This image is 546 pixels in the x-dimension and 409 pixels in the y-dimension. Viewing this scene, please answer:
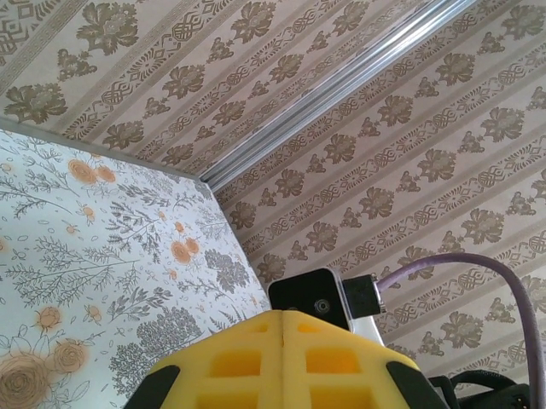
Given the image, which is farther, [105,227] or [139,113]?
[139,113]

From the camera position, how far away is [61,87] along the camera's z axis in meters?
0.409

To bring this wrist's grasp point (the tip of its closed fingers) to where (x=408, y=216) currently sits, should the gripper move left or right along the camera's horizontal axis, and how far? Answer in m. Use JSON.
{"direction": "right", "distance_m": 0.260}

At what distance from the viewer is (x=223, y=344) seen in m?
0.072

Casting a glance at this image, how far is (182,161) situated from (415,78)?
0.512 meters

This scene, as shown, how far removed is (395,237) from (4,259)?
0.605 metres

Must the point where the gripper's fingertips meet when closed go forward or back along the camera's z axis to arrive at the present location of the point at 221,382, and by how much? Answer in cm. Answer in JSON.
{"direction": "back", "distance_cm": 3.5}

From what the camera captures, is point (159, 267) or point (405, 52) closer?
point (159, 267)

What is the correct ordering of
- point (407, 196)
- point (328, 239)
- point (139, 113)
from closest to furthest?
point (139, 113), point (407, 196), point (328, 239)

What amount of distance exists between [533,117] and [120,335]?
740 millimetres

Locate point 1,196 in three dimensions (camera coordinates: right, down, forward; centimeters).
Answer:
(-27.0, -0.8, 32.4)

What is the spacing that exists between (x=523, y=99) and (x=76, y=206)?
751 mm

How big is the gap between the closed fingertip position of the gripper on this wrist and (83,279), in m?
0.330

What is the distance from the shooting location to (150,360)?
36.0cm

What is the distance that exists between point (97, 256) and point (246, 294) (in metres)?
0.307

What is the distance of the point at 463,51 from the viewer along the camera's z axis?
0.648m

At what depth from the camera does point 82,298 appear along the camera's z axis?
335mm

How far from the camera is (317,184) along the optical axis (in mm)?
730

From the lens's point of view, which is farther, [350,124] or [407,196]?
[350,124]

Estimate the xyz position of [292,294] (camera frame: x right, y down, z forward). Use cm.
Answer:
(0.9, 5.1, 19.0)

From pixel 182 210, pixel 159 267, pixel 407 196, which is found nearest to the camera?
pixel 159 267

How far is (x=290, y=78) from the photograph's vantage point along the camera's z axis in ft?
2.100

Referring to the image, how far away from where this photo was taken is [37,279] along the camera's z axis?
0.308 m

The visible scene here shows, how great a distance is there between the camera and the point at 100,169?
1.555ft

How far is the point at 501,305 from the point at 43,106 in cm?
78.0

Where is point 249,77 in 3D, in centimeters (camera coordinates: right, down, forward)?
(-4.6, -22.2, 57.8)

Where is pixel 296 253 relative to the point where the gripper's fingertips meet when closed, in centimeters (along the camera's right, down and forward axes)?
(4.3, 7.2, 63.8)
